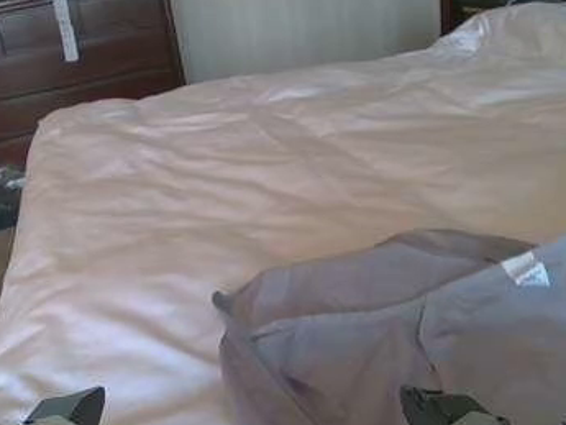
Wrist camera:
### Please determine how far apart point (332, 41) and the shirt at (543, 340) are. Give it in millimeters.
approx. 3410 millimeters

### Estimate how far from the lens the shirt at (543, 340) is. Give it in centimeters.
approx. 49 centimeters

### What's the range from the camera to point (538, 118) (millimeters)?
approx. 1038 millimeters

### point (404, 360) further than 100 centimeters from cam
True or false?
false

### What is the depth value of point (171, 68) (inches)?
approx. 119 inches

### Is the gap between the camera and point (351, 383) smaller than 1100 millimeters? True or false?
true

